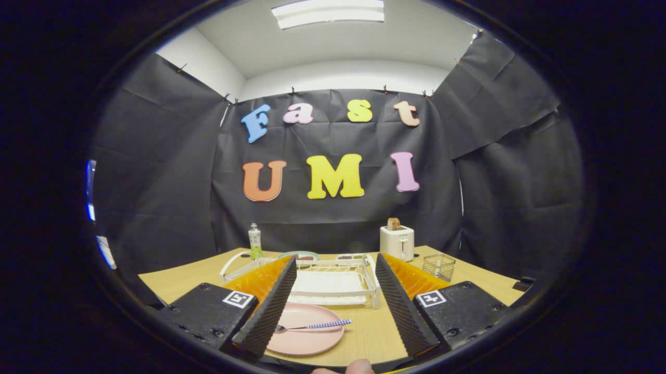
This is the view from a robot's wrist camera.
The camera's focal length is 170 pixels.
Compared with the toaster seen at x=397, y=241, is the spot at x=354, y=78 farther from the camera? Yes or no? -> Yes
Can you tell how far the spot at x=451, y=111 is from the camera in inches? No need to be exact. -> 37
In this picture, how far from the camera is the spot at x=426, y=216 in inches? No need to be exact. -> 40
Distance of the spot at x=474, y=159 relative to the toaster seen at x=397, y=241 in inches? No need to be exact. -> 33
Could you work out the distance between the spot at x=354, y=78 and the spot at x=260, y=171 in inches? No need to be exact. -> 52
